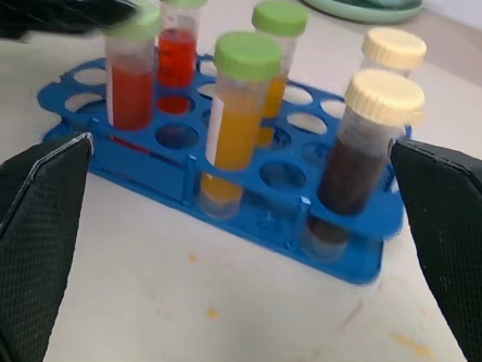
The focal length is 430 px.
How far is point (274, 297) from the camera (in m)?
0.239
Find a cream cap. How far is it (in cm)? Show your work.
Location: (388, 99)
Edges: (349, 86), (421, 110)
Size in the image = √((421 − 349)² + (110 − 86)²) = 76 px
True size ≈ 3.3 cm
Distance from the camera = focal length × true size / size in the image = 430 × 3.3 / 76 = 18.7 cm
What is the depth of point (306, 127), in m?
0.322
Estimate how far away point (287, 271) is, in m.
0.255
